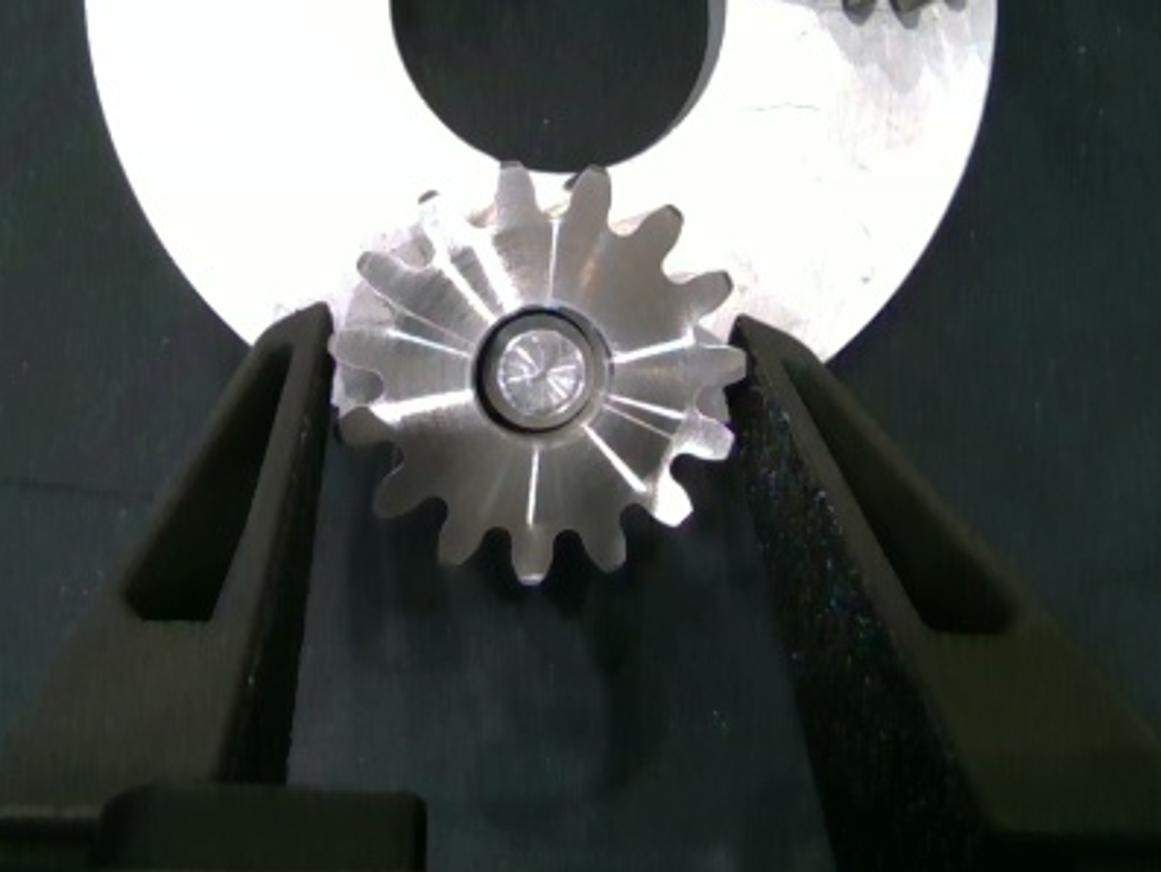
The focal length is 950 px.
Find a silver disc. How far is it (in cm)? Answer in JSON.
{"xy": [285, 141], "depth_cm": 13.5}
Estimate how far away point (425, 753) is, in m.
0.16
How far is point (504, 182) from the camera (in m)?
0.11
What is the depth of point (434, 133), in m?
0.14
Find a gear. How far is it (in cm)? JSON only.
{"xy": [551, 367], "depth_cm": 10.8}
